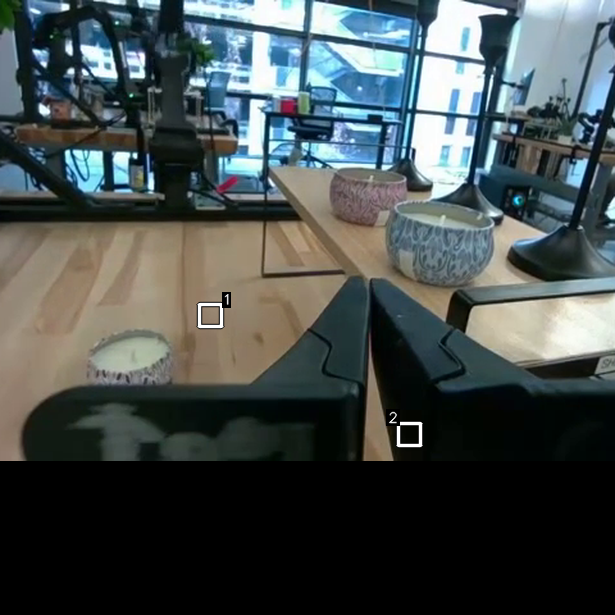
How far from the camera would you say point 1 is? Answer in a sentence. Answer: The depth is 459 mm.
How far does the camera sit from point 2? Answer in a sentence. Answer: Point 2 sits about 73 mm away.
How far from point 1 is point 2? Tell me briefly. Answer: Somewhere around 409 mm.
